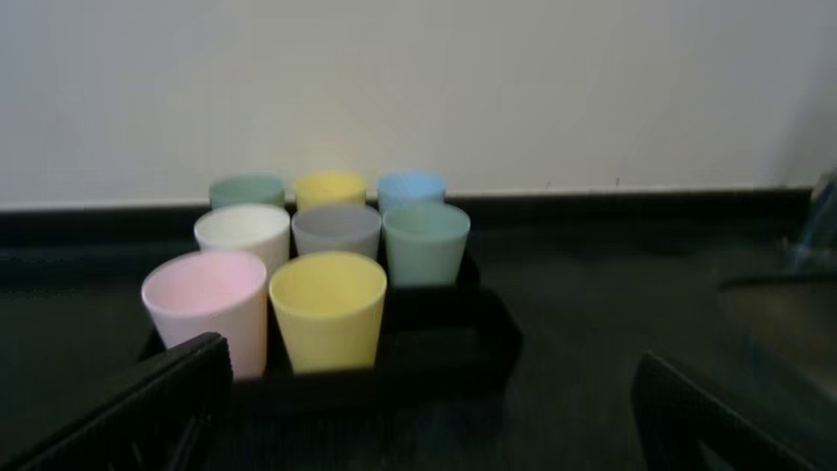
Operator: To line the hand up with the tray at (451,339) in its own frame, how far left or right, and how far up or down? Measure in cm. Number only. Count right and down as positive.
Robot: [+2.2, +16.2]
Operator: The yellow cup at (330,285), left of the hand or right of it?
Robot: left
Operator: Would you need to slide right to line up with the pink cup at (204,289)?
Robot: No
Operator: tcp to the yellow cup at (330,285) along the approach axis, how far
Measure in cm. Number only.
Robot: 19.1
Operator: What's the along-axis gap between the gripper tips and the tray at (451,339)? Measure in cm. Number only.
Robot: 21.1
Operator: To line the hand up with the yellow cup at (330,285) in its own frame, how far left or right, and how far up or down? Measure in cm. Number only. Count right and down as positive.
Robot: [-7.1, +9.9]
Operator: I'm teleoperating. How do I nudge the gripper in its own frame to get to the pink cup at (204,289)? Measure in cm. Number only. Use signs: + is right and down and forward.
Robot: [-15.5, +9.2, +16.8]
